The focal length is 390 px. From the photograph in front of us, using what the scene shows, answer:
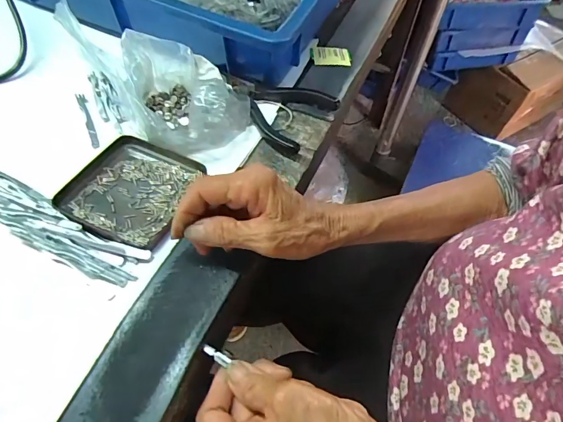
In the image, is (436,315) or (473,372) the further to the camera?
(436,315)

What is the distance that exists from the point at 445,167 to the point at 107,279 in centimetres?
108.5

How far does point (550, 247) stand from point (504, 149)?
110.1cm

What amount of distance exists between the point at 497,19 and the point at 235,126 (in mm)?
1057

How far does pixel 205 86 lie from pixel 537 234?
315 mm

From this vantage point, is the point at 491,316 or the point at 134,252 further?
the point at 134,252

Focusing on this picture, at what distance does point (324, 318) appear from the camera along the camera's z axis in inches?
18.72

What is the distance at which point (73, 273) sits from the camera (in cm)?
28.7

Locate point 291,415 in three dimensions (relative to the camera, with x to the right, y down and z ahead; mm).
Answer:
(5, 109, 205)

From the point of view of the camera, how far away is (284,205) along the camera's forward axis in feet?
0.848

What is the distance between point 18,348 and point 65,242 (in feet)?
0.261

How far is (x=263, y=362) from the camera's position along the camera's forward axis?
0.258 meters

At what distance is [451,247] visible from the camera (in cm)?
29.1

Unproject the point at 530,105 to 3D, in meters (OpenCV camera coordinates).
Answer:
(0.817, -0.345, 1.266)

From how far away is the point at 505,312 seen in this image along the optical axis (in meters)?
0.213

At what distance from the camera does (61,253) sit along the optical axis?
0.295m

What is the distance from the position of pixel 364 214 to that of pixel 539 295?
0.127 meters

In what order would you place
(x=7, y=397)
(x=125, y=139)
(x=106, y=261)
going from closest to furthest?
(x=7, y=397)
(x=106, y=261)
(x=125, y=139)

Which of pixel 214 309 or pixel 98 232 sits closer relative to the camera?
pixel 214 309

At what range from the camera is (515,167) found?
30.2 cm

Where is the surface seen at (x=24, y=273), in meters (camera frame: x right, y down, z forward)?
(-0.193, 0.047, 0.290)

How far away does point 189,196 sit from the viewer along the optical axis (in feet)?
0.836

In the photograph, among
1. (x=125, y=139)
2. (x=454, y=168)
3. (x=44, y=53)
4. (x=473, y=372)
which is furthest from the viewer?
(x=454, y=168)
